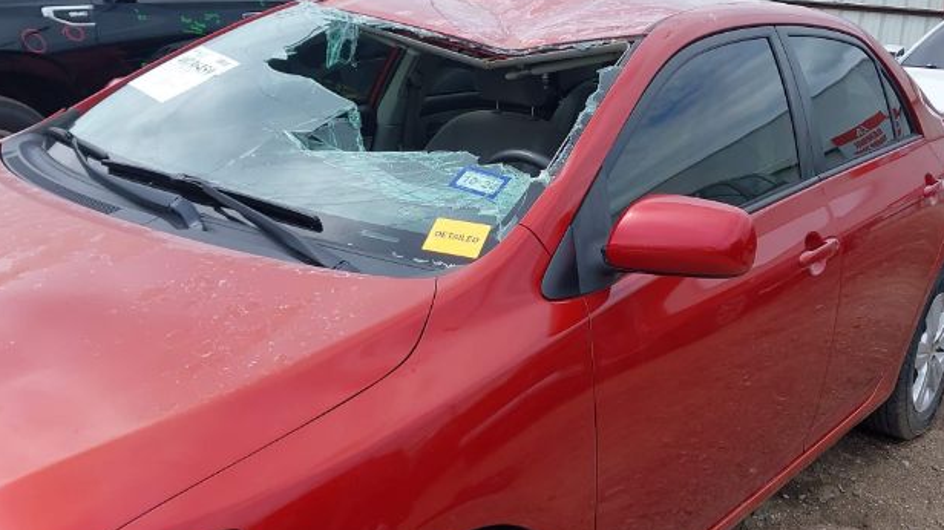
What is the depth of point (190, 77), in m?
2.86
